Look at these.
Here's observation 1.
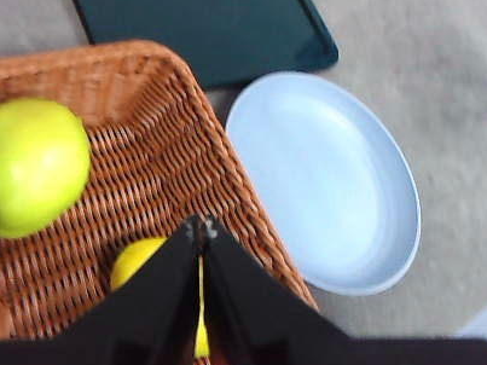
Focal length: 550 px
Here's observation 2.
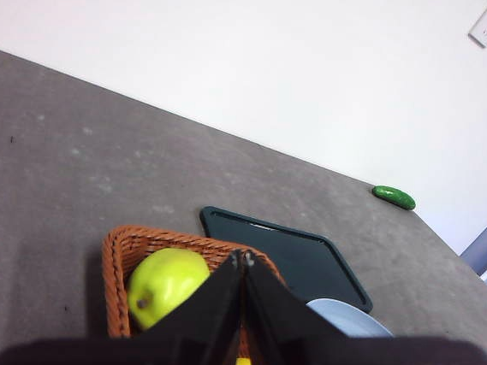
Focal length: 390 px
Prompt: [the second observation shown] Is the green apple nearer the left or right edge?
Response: left

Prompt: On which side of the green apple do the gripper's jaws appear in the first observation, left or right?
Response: right

